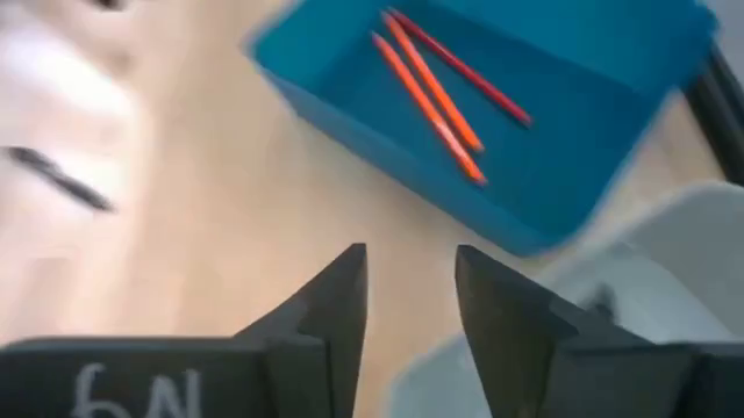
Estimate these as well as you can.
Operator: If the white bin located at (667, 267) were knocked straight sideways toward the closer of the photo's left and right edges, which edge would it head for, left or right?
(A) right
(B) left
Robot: (A)
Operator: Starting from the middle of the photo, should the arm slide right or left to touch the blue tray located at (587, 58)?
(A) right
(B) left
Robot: (A)
